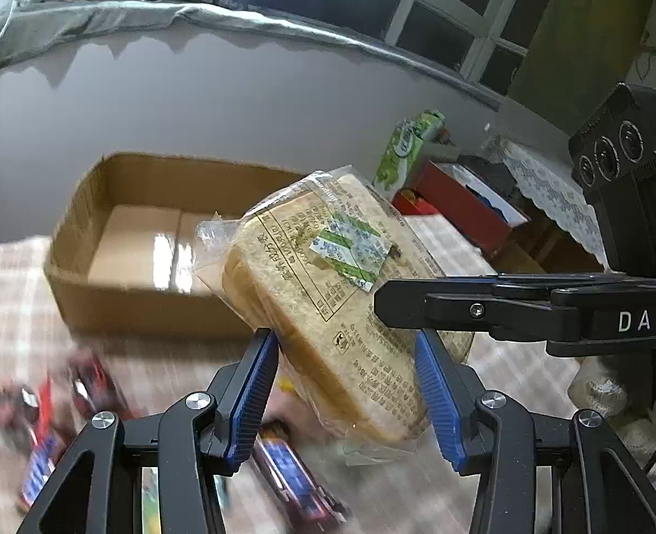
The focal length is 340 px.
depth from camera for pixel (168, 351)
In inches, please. About 8.9 in.
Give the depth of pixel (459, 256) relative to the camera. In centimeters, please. About 44.8 cm.
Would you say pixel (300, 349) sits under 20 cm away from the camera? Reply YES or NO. YES.
